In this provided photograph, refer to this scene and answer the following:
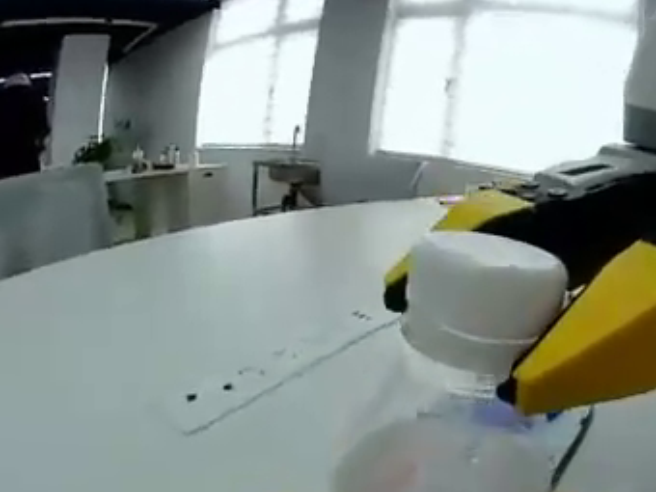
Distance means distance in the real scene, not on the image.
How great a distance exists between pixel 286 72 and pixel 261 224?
290.5 cm

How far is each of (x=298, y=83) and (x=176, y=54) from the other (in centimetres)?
232.4

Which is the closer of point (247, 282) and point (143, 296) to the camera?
point (143, 296)

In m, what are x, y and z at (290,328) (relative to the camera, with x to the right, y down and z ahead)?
(-0.042, 0.088, 0.434)

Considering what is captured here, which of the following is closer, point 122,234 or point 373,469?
point 373,469

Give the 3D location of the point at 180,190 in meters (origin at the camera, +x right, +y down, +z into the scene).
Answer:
(-1.252, -0.501, 3.258)

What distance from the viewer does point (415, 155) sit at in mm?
2701

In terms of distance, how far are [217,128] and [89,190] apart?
11.361 ft

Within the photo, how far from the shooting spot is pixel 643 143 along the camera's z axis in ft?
0.41

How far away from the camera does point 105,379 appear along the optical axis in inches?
12.69

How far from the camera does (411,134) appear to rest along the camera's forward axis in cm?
274.7

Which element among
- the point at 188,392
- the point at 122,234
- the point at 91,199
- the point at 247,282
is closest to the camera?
the point at 188,392

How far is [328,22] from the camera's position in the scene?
9.888 feet

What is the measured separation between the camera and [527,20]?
2096mm

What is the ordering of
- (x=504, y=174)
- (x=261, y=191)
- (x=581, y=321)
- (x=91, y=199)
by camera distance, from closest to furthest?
(x=581, y=321)
(x=91, y=199)
(x=504, y=174)
(x=261, y=191)

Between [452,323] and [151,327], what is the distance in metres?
0.43

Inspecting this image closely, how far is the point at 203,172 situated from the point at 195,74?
1.83 m

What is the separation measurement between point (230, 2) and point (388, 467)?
16.009 ft

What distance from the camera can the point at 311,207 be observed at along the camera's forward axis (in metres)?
3.25

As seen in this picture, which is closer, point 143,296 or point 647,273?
point 647,273

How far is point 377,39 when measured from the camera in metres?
2.75

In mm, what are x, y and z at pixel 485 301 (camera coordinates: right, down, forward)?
(26, 9, 64)

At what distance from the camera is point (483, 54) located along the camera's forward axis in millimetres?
2330
